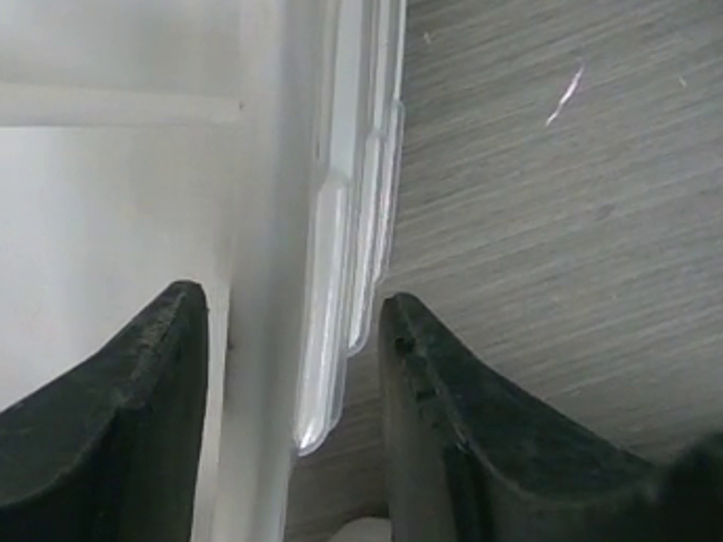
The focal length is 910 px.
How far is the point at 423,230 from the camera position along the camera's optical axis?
1.194 ft

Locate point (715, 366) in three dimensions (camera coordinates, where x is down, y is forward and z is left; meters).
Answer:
(0.036, 0.366, -0.137)

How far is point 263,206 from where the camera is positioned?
141 millimetres

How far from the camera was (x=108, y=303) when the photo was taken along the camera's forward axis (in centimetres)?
18.4

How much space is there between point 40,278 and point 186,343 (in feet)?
0.253

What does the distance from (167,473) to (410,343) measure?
33 mm

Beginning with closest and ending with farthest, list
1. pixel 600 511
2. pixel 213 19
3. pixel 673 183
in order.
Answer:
pixel 600 511 < pixel 213 19 < pixel 673 183

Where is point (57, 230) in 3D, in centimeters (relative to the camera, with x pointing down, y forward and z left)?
(-0.8, 18.2, 6.2)

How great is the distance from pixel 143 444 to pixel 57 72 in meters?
0.122

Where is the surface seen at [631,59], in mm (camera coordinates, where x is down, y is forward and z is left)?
(-78, 335, -99)

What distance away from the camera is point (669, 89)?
336mm

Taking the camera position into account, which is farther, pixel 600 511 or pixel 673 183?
pixel 673 183

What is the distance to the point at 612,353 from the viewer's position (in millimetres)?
369

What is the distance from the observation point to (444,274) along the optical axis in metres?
0.368

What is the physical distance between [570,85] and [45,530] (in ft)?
1.019

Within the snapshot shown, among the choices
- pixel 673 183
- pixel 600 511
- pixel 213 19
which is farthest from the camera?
pixel 673 183

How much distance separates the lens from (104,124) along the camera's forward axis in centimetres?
17.6

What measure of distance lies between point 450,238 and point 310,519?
0.143 meters

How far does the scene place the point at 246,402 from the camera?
0.146 m

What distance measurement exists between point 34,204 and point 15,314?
0.024 metres

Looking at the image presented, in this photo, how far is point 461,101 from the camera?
347 mm

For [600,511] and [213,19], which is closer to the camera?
[600,511]
